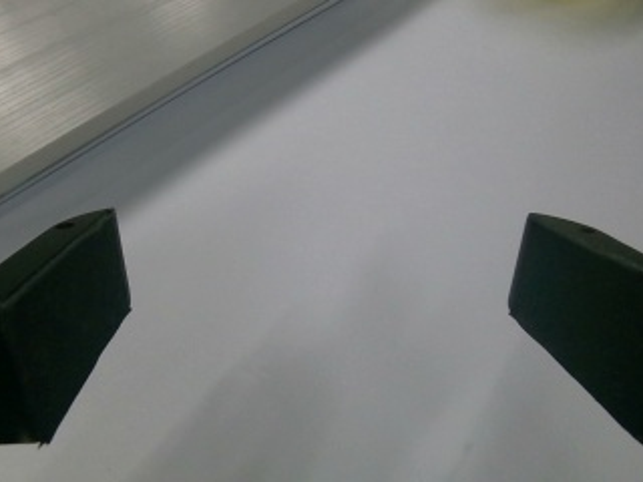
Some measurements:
<question>Which is the closer of the two, pixel (x=123, y=356) or pixel (x=47, y=175)?</question>
<answer>When pixel (x=123, y=356) and pixel (x=47, y=175) are compared by distance to the camera, the closer is pixel (x=123, y=356).</answer>
<question>I'd like the distance from the camera to pixel (x=541, y=143).</question>
<answer>Relative to the camera, pixel (x=541, y=143) sits at a depth of 21.7 cm.</answer>
<question>Depth-wise, pixel (x=360, y=33) or pixel (x=195, y=434): which comes first?</question>
<answer>Between pixel (x=360, y=33) and pixel (x=195, y=434), the one closer to the camera is pixel (x=195, y=434).</answer>
<question>Please report the distance between the lens and pixel (x=465, y=322).</question>
<answer>Pixel (x=465, y=322) is at a depth of 15.8 cm.</answer>
<question>What's the camera's distance to pixel (x=230, y=217)?</question>
<answer>Pixel (x=230, y=217) appears at a camera distance of 17.9 cm.</answer>
